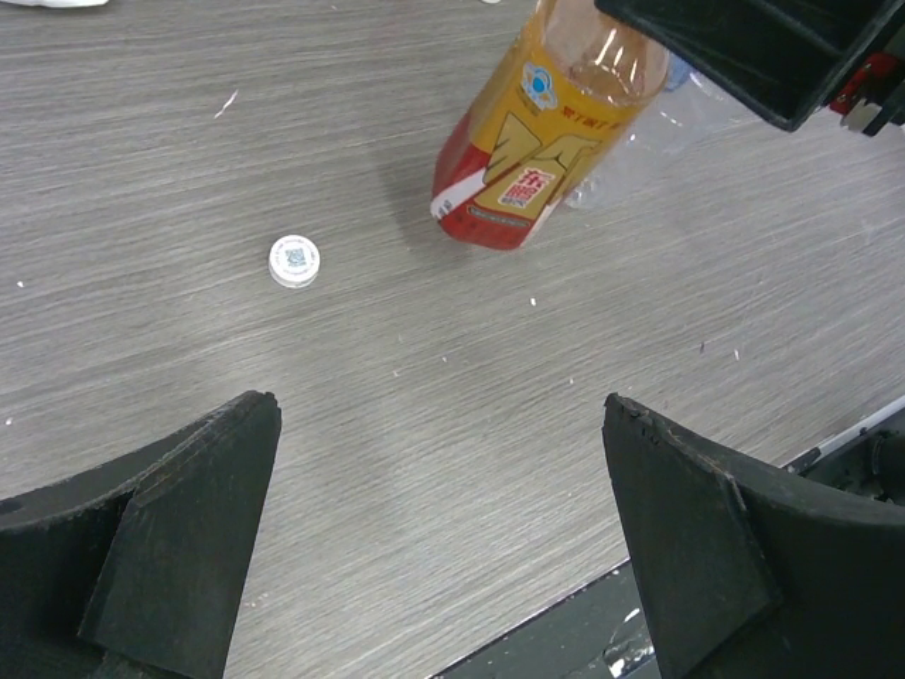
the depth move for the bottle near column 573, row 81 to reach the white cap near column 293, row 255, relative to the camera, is farther
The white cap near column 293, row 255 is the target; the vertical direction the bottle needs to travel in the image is down.
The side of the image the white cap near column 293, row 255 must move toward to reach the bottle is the right.
